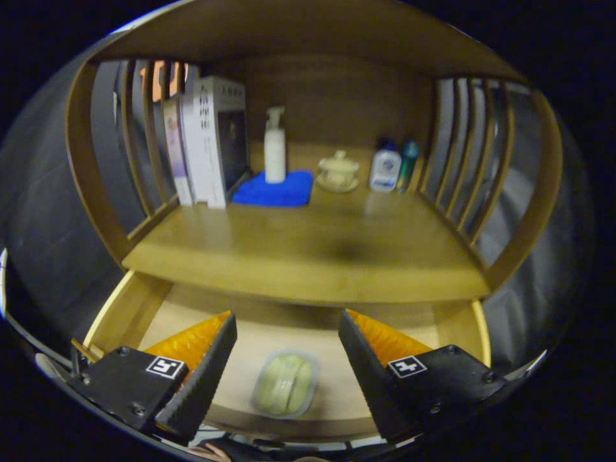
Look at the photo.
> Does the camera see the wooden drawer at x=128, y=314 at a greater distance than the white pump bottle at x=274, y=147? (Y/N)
N
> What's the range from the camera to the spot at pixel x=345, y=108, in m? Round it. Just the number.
0.37
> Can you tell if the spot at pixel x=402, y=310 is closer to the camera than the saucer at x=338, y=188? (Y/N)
Y
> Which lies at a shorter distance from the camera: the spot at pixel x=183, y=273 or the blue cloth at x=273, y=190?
spot at pixel x=183, y=273
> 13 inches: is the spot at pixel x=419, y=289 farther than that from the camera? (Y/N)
N
